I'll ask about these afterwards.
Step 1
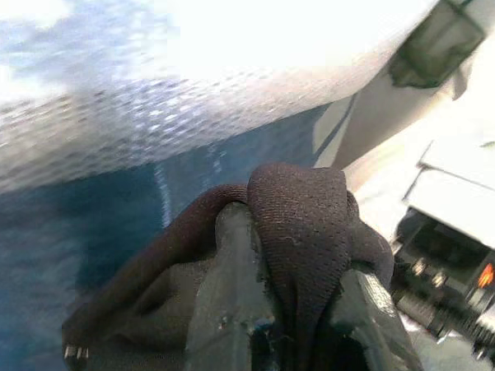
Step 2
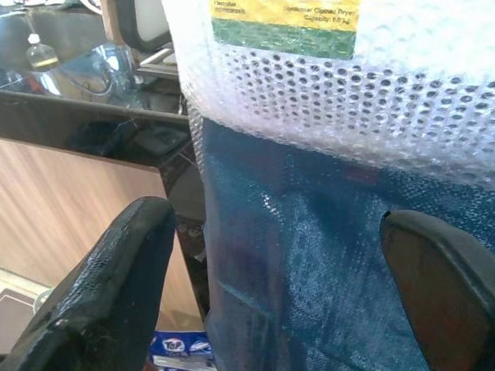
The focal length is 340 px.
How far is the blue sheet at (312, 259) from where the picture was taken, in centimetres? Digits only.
27.9
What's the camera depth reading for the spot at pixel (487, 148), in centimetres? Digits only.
16.6
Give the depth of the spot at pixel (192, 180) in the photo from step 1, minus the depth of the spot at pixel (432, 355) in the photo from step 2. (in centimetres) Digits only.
16.4
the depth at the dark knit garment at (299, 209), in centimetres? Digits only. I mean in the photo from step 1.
6.3
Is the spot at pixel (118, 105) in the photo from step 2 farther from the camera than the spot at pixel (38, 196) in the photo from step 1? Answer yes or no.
Yes.
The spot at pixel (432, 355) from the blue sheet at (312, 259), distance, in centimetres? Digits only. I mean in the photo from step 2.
20.6
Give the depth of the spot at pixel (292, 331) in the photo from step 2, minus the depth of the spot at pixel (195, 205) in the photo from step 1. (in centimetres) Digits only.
23.7
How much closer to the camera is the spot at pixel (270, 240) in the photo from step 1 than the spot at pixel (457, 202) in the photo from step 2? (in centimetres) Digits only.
13.5
